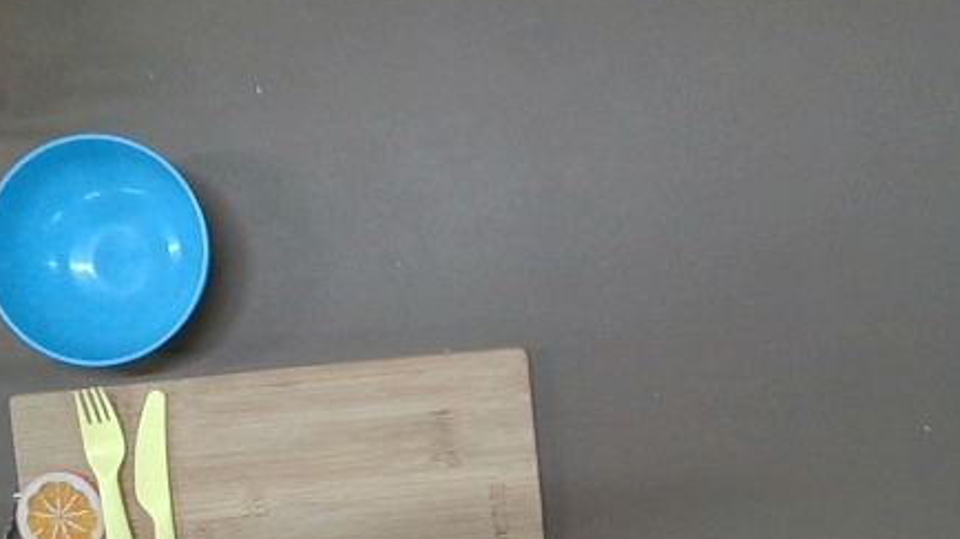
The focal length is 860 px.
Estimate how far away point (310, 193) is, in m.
0.55
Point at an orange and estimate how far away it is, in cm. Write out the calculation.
Pixel: (56, 511)
Edge pixels: (16, 518), (100, 518)
Size in the image = 100 - 16 = 84 px
True size ≈ 5.4 cm
Distance = focal length · true size / size in the image = 860 · 5.4 / 84 = 55.3 cm
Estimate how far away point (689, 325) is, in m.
0.54
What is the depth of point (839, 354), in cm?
54.3
